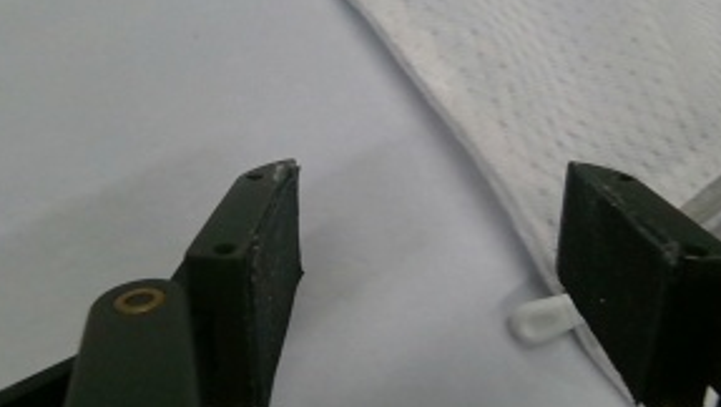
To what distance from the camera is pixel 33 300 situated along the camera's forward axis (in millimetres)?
119

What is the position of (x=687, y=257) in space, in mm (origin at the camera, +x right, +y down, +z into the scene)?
(42, 7, 69)

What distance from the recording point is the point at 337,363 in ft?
0.428

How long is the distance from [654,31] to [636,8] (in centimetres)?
1.1

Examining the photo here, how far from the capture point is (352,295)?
13.6 cm

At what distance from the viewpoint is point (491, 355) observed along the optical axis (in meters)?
0.140

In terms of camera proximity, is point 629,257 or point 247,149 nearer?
point 629,257

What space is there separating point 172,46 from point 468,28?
9.0cm

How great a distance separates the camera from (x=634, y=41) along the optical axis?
0.191 meters

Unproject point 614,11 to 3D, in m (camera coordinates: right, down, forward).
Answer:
(0.093, -0.070, 0.195)

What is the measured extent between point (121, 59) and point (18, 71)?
0.077 feet

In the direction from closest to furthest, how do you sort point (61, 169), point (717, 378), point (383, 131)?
point (717, 378)
point (61, 169)
point (383, 131)

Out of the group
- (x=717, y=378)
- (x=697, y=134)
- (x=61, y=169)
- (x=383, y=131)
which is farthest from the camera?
(x=697, y=134)

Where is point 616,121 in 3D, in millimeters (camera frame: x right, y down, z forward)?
(84, -27, 174)

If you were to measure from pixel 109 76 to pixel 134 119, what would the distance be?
0.013m

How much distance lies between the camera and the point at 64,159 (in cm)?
12.9

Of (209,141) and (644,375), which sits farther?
(209,141)

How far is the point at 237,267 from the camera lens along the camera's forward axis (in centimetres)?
7.1

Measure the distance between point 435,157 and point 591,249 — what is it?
6.9 centimetres

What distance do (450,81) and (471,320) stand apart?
0.071 m

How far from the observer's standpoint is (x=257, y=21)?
15.5 centimetres

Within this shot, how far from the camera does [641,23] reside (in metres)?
0.196

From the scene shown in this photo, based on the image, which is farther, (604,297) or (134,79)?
(134,79)
